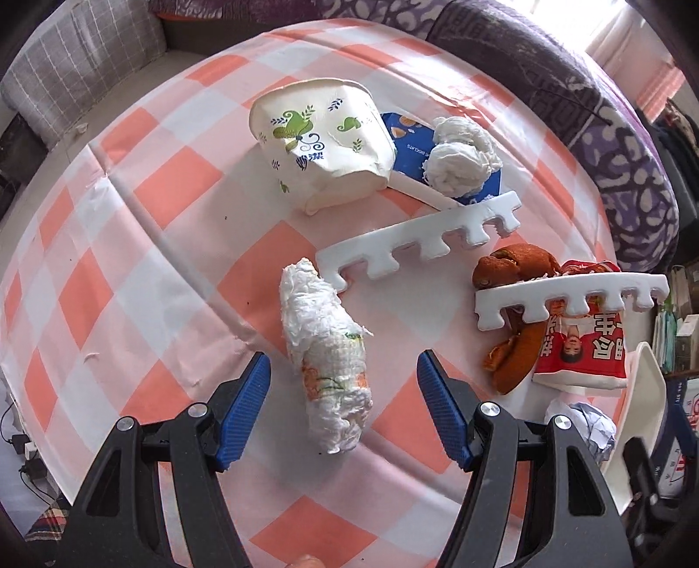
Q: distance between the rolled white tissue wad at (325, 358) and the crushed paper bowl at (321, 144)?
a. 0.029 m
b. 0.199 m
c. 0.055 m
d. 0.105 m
d. 0.105 m

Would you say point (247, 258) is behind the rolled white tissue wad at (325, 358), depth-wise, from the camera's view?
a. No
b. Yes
b. Yes

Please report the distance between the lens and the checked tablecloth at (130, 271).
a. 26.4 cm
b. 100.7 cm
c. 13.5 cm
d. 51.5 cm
c. 13.5 cm

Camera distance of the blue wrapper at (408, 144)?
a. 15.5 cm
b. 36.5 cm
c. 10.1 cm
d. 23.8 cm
a. 15.5 cm

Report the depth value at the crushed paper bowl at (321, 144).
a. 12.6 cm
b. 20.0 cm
a. 12.6 cm

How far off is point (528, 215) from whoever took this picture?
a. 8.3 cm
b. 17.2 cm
b. 17.2 cm

